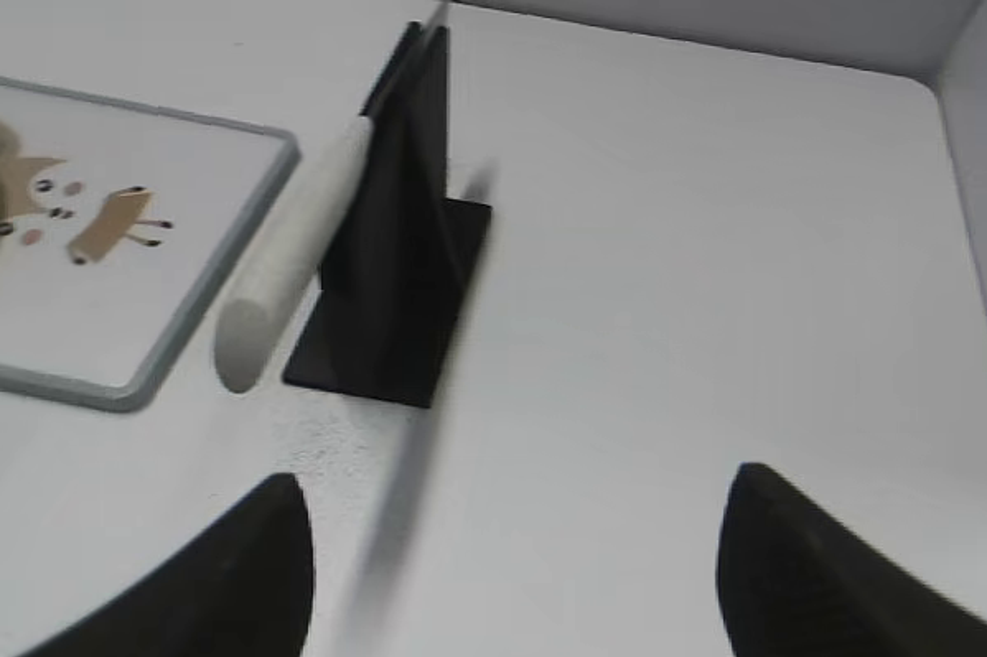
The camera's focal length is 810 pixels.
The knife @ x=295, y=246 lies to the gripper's left.
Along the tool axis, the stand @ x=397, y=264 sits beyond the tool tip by 29.1 centimetres.
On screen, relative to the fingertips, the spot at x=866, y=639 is lower.
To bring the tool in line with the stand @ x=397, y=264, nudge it left.
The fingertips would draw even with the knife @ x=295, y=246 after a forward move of 16.8 centimetres.
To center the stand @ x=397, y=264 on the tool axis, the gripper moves 5.7 centimetres to the left and 4.8 centimetres down.
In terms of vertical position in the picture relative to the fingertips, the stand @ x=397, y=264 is further up.
